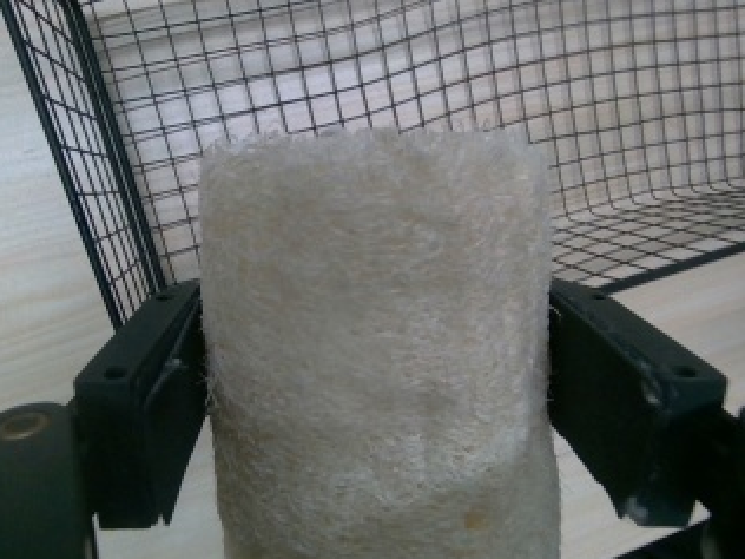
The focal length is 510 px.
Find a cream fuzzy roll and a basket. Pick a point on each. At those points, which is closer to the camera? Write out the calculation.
Cream fuzzy roll: at (376, 253), depth ≈ 7.3 cm
Basket: at (661, 90), depth ≈ 26.2 cm
Compare the depths: 7.3 < 26.2
Answer: cream fuzzy roll
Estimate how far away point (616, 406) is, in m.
0.074
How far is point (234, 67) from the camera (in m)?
0.216
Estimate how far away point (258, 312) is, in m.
0.078
